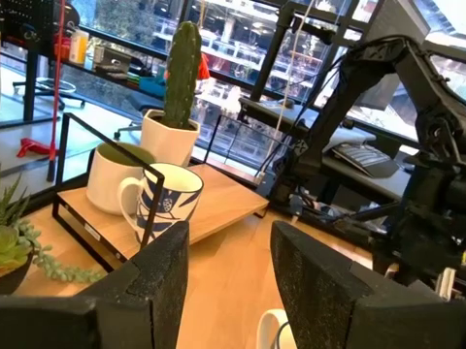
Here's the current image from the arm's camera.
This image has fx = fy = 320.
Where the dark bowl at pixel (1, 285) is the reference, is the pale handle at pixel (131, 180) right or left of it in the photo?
right

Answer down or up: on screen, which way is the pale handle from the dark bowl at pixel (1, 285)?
up

